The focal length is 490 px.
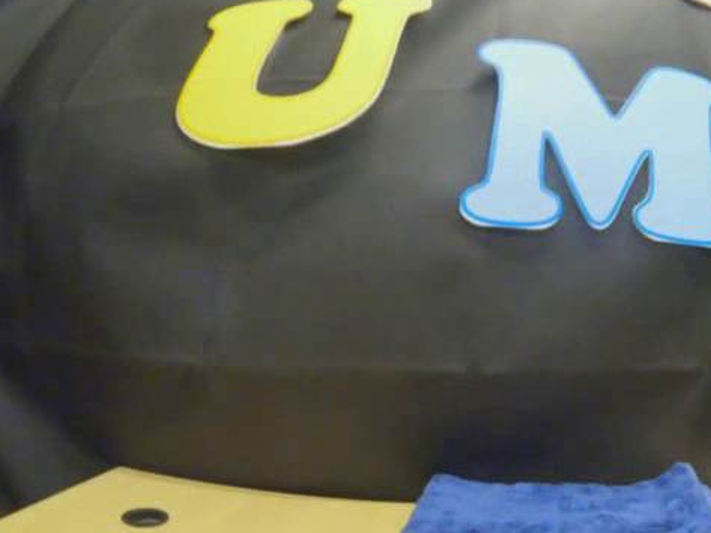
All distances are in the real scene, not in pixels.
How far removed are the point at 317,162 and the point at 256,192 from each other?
0.277ft

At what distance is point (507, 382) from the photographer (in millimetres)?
502

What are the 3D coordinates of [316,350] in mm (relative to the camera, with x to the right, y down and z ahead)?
(-47, 104, 541)

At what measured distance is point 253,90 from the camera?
24.44 inches

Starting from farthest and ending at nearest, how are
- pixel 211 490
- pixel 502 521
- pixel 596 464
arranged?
1. pixel 211 490
2. pixel 596 464
3. pixel 502 521

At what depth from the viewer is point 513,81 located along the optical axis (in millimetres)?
573

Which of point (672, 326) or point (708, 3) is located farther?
point (708, 3)

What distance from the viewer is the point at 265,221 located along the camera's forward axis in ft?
1.896

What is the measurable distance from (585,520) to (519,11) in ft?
2.517

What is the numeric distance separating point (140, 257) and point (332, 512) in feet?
1.412

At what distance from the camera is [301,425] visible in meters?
0.541

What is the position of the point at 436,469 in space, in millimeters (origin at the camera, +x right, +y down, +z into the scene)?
(83, 266, 509)

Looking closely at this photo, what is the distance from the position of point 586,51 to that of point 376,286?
0.476m

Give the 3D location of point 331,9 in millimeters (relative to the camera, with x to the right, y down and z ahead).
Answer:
(-81, -440, 644)

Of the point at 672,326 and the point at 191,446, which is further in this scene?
the point at 191,446

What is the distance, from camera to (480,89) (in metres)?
0.579

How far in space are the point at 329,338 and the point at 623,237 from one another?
0.372 metres

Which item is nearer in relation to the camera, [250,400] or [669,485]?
[669,485]

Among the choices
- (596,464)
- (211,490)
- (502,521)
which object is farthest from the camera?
(211,490)

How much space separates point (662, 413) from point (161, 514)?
0.631m

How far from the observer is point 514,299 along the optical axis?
517 millimetres

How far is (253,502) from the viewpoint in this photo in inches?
20.79

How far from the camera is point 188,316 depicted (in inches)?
22.56
